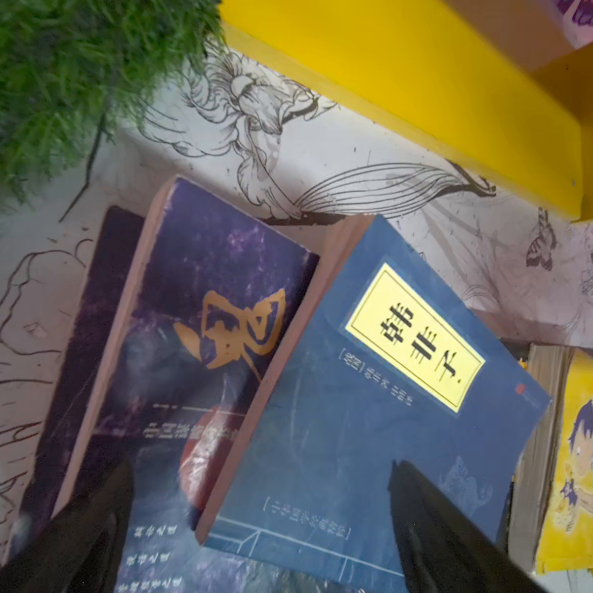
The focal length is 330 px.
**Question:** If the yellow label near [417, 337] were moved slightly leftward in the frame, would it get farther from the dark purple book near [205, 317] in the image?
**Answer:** no

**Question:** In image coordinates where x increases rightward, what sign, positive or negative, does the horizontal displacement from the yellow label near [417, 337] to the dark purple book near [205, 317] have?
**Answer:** negative

